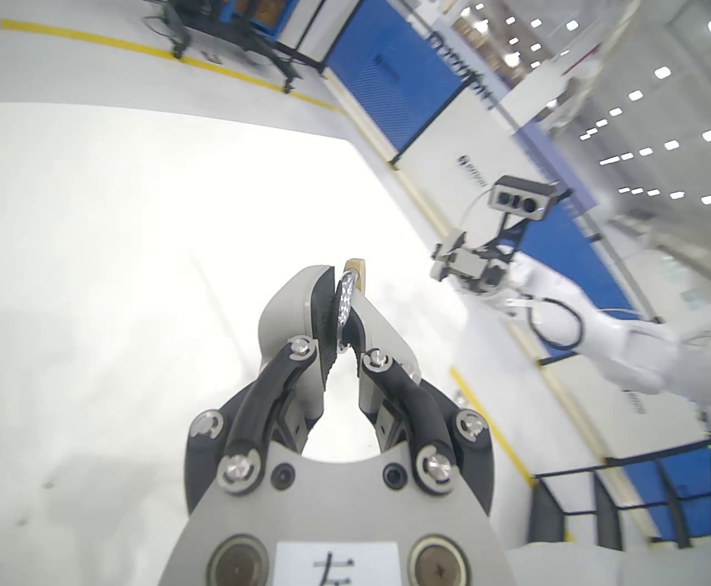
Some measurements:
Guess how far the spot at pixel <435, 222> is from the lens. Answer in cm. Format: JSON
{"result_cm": 308.6}
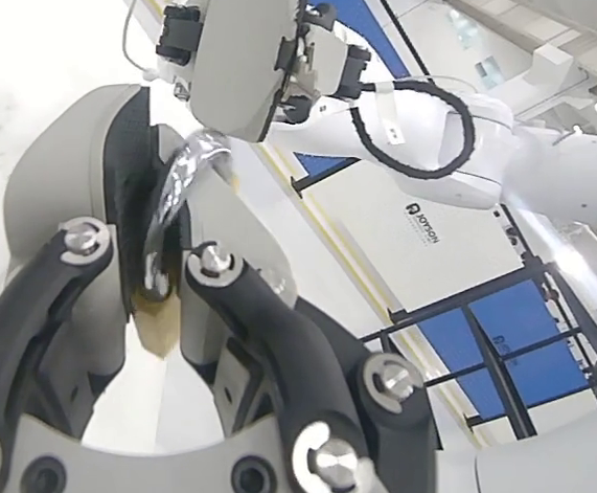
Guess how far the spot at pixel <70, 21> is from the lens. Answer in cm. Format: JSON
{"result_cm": 47.2}
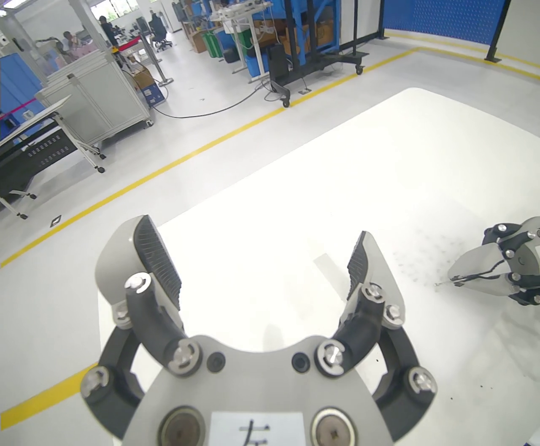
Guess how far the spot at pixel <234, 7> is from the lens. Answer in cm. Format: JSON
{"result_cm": 218.0}
